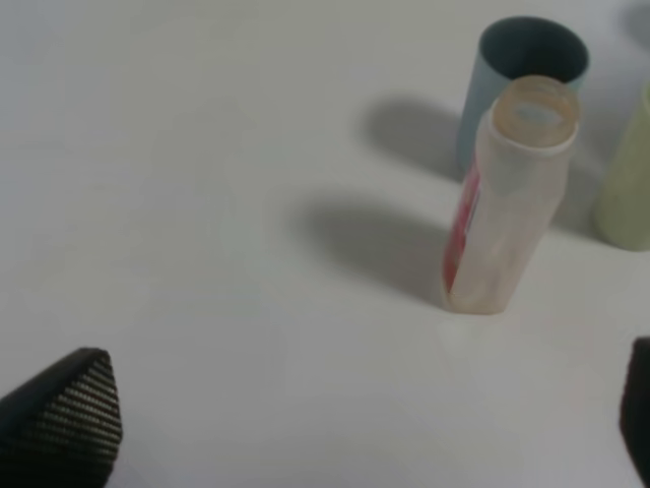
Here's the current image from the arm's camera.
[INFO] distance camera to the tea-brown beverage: not in frame
